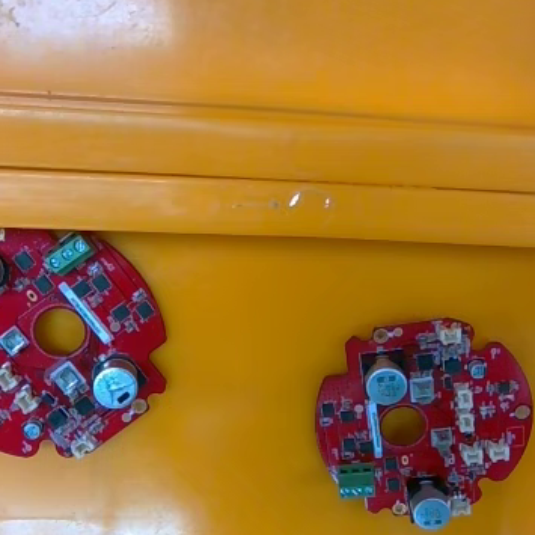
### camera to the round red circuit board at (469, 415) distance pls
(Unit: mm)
I'd estimate 244mm.

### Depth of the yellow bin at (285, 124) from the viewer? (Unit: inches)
I'd say 6.1in.

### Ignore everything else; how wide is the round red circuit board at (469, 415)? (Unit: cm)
Somewhere near 9.0cm.

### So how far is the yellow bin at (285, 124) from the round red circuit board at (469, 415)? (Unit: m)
Roughly 0.146m in a straight line.

